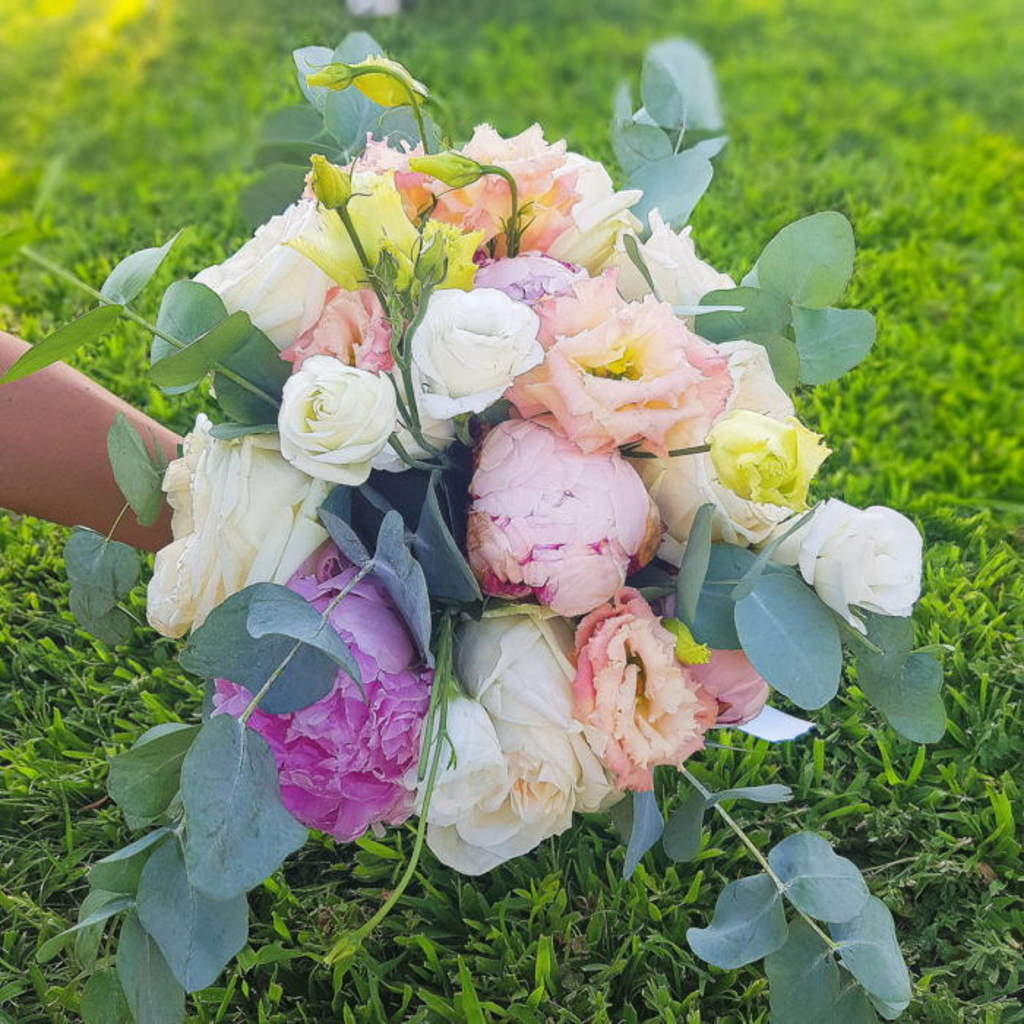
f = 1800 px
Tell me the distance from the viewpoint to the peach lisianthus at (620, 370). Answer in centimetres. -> The peach lisianthus at (620, 370) lies at roughly 62.2 cm from the camera.
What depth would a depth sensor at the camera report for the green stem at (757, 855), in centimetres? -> The distance between the lens and the green stem at (757, 855) is 66.8 cm.
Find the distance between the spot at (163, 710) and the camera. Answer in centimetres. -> From where the picture was taken, the spot at (163, 710) is about 90.3 cm away.
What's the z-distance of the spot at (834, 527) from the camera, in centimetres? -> Measured from the camera, the spot at (834, 527) is 62.7 cm away.
